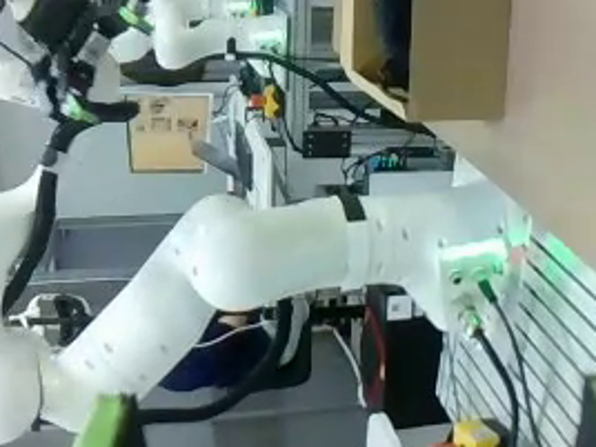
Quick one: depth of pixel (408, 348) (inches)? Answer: 91.8 inches.
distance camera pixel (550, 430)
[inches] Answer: About 33.6 inches from the camera.
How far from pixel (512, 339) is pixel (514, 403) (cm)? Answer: Estimated: 8.1 centimetres.
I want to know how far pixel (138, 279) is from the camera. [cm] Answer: I'd say 92.7 centimetres.
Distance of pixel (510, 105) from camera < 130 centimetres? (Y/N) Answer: Y
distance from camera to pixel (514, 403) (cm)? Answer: About 90.4 centimetres from the camera.
